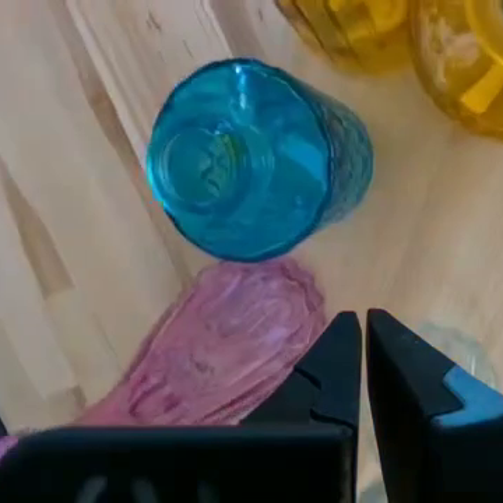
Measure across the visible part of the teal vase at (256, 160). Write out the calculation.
True size: about 5.9 cm
Edges: (202, 250), (302, 84)
Apparent size = sqrt((302 - 202)^2 + (250 - 84)^2) = 194 px
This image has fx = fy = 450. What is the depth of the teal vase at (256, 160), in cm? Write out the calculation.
Depth = focal length * true size / apparent size = 450 * 5.9 / 194 = 13.7 cm
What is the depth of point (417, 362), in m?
0.076
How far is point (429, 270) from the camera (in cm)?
21.6
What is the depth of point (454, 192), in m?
0.206
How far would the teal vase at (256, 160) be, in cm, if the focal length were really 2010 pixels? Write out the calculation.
Depth = focal length * true size / apparent size = 2010 * 5.9 / 194 = 61.1 cm
